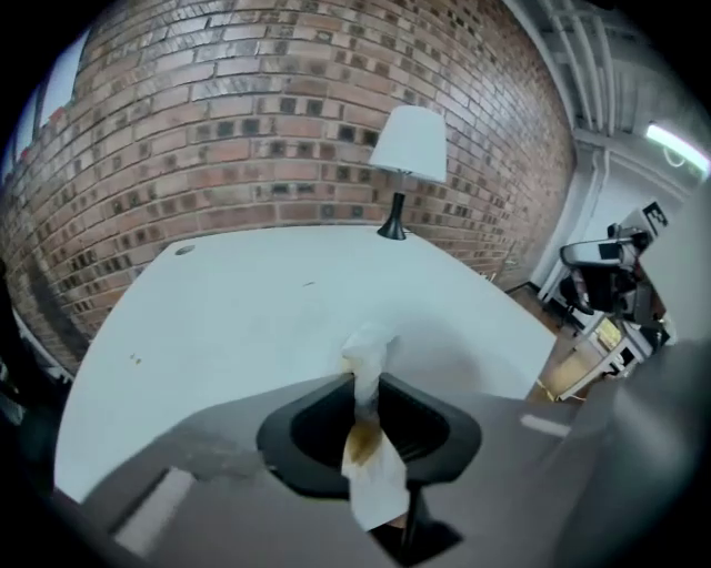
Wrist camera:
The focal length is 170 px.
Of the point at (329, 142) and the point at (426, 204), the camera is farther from the point at (426, 204).
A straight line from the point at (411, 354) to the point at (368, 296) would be 11 centimetres long.
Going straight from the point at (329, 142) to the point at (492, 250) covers 128 centimetres.
